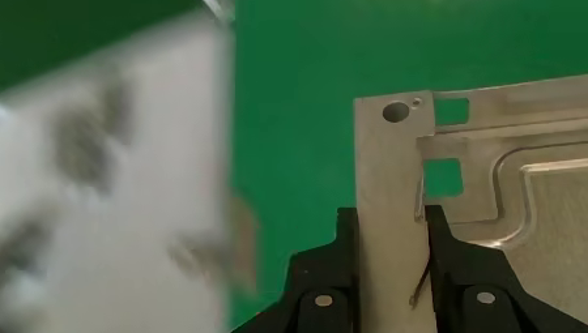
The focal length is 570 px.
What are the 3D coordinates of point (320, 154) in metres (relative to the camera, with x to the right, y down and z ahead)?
(0.023, -0.009, 0.467)

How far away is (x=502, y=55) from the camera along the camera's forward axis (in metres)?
0.448

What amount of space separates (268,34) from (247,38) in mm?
23

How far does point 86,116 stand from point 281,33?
34.6cm

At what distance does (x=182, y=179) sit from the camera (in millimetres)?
658

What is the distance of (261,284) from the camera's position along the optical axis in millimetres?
427

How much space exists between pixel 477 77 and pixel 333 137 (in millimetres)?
125

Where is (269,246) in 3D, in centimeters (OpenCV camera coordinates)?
(-1.8, 6.2, 44.1)

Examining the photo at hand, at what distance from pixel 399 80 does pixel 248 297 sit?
21.5cm

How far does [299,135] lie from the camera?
48.6 centimetres

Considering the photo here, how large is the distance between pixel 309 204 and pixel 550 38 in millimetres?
231

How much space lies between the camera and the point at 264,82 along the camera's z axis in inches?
21.06

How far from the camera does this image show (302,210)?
1.463 feet

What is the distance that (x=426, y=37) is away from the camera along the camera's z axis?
48.8cm

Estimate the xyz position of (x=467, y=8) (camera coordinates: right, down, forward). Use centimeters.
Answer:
(14.9, -13.5, 48.7)

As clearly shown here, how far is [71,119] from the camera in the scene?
0.789 meters

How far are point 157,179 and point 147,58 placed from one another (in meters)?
0.208

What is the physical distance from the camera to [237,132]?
0.517m
